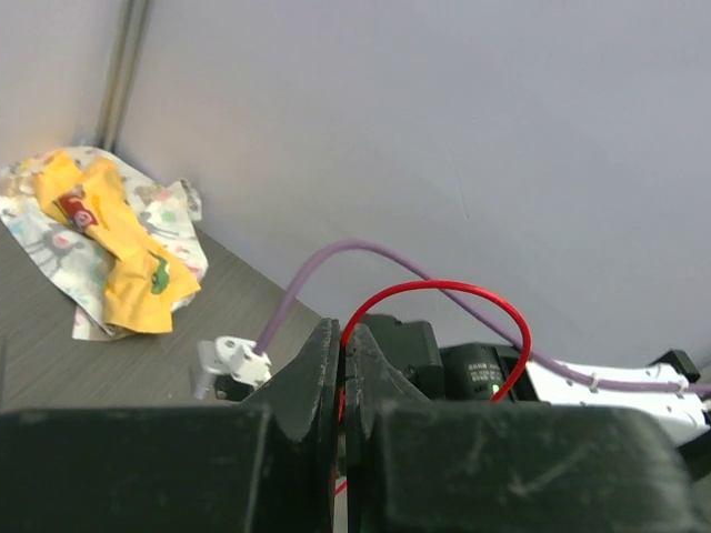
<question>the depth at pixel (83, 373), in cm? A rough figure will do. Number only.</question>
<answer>61</answer>
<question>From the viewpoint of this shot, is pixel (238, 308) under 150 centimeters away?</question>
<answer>yes</answer>
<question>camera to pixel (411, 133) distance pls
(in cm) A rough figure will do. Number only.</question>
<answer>70</answer>
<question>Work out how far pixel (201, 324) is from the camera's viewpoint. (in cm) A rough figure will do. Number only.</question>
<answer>75</answer>
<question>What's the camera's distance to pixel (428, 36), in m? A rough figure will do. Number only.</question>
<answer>0.63</answer>
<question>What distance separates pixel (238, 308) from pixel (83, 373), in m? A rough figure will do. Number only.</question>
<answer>0.26</answer>
